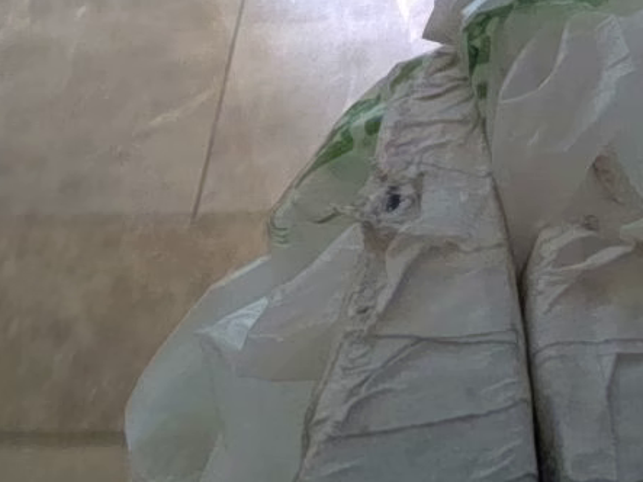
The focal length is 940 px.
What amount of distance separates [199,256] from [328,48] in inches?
13.04

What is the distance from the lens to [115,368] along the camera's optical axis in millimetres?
922

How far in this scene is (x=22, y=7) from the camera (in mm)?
1283

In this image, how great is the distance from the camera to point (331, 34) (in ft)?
3.859

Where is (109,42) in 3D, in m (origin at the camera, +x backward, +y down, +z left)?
(-1.214, -0.254, 0.269)

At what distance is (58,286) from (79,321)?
0.051 metres

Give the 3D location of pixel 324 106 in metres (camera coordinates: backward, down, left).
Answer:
(-1.102, -0.158, -0.005)

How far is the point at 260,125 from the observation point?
1.093 metres

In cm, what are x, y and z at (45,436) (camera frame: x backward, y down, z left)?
(-89.0, 17.1, 24.3)

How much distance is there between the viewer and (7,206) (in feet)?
3.493

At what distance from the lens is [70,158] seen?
1097 mm

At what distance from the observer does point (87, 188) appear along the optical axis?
1.065 metres

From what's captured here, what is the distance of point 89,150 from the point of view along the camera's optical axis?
1104mm

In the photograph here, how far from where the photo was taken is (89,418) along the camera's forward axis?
894mm
